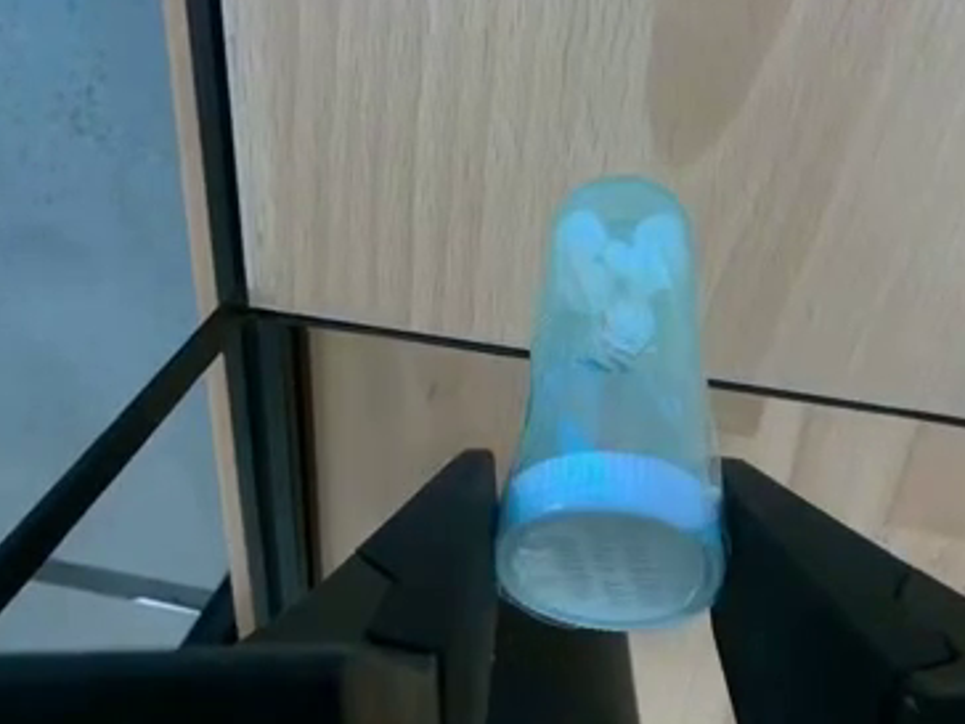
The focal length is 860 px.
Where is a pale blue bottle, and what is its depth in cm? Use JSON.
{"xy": [605, 396], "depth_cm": 9.1}
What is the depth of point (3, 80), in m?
1.13
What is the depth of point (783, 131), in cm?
17.3
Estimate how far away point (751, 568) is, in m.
0.08
